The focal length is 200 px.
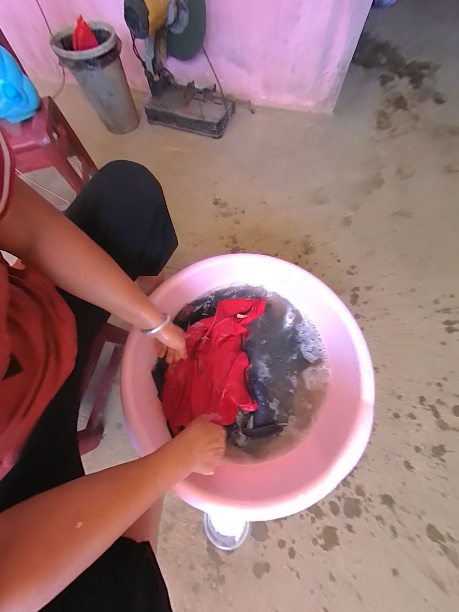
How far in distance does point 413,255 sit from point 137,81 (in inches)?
62.75

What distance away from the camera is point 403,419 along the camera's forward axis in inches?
22.85

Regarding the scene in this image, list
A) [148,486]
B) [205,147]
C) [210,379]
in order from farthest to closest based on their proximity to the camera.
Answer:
[205,147] > [210,379] > [148,486]

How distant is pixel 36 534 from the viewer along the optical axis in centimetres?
19.7

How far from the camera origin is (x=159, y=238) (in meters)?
0.453

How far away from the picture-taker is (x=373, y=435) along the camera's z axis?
0.572 meters

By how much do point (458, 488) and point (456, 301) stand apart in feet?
1.887

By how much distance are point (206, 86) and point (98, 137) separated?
2.554 feet

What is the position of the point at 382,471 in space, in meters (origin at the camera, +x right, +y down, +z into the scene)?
(0.423, 0.459, 0.540)

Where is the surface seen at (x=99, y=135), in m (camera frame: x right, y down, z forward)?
(-0.835, -1.088, 1.251)

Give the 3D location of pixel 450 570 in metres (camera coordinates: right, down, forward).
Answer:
(0.524, 0.626, 0.463)

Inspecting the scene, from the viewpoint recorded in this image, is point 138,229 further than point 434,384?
No

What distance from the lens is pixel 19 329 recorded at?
264 mm

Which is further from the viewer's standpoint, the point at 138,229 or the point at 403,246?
the point at 403,246

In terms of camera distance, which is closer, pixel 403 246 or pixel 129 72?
pixel 403 246

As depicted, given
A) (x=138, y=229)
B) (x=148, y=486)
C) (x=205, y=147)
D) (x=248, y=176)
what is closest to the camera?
(x=148, y=486)

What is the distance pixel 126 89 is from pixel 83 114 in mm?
521

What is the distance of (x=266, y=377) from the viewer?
0.540 metres

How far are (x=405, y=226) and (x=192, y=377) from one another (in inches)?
41.02

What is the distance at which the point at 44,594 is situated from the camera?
7.21 inches

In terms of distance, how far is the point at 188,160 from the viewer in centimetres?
99.5

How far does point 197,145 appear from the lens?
1.022 metres

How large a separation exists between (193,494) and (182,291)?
1.485 ft
